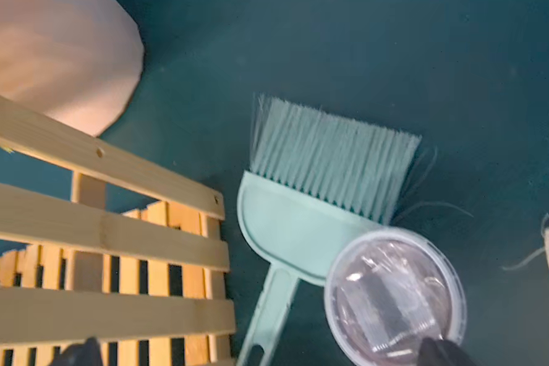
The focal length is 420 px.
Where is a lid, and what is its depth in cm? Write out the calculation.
Position in the image: (393, 285)
Edges: (340, 346), (445, 257)
Size in pixels = sqrt((445 - 340)**2 + (346 - 257)**2) = 138 px
Real size ~ 6.8 cm
Distance from the camera = focal length * real size / size in pixels = 420 * 6.8 / 138 = 20.7 cm
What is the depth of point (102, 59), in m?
0.393
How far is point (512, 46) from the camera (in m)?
0.290
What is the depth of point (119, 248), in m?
0.233
